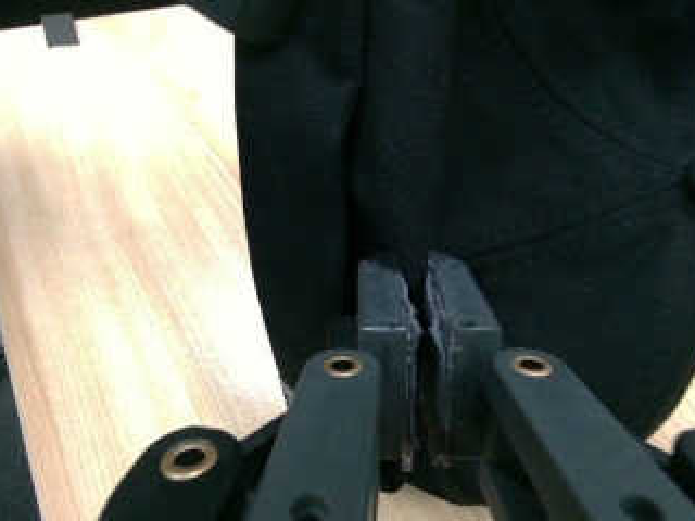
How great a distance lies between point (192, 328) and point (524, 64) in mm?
156

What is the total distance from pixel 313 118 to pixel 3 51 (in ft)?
1.162

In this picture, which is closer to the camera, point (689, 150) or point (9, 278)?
point (689, 150)

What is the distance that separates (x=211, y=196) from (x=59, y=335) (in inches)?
3.79

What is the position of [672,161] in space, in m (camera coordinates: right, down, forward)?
(0.074, -0.022, 0.103)

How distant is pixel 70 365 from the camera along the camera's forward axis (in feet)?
0.603

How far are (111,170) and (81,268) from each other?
68 mm

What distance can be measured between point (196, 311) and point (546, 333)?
0.473 ft

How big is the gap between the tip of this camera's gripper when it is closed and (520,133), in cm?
5.0

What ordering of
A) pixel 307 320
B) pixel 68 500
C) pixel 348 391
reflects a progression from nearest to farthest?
pixel 348 391 → pixel 307 320 → pixel 68 500

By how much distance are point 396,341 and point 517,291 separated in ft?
0.157

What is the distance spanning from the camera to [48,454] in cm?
16.2

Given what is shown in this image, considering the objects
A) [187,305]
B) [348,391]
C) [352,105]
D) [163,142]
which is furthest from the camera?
[163,142]

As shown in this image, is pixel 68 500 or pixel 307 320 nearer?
pixel 307 320

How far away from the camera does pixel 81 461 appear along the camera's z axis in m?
0.162

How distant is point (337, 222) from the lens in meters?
0.094

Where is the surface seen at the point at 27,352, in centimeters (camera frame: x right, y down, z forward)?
(-12.4, 3.6, 18.6)

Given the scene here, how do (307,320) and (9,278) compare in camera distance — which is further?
(9,278)

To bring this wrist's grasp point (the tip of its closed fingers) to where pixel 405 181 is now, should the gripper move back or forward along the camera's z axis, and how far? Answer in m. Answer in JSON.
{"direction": "back", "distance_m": 0.023}

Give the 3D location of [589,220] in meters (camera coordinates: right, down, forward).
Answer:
(0.055, -0.009, 0.105)

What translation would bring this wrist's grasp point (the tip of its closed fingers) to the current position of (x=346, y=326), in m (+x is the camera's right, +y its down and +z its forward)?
(-0.013, 0.006, -0.021)

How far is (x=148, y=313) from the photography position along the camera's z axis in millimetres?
201

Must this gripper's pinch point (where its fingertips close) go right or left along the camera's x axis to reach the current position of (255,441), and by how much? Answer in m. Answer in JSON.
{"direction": "left", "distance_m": 0.026}

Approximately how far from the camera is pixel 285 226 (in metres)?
0.096

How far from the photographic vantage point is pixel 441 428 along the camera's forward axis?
0.081 meters

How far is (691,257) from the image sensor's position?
0.347ft

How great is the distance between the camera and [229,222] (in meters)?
0.238
